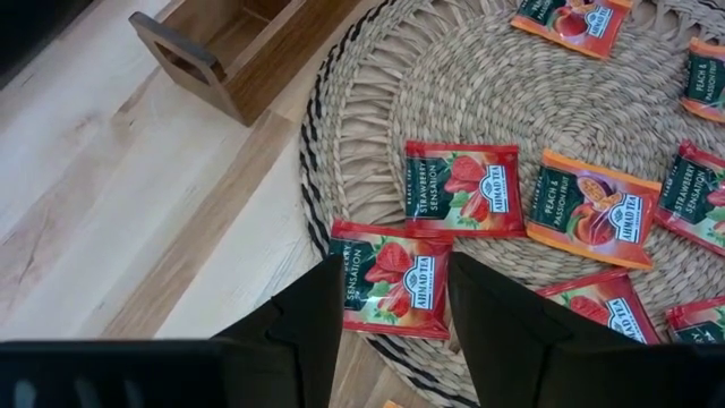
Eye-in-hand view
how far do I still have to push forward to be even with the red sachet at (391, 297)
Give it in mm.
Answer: 86 mm.
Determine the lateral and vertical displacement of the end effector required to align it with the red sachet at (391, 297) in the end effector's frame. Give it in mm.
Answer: 5 mm to the right / 65 mm down.
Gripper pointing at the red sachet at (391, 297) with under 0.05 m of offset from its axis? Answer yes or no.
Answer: No.
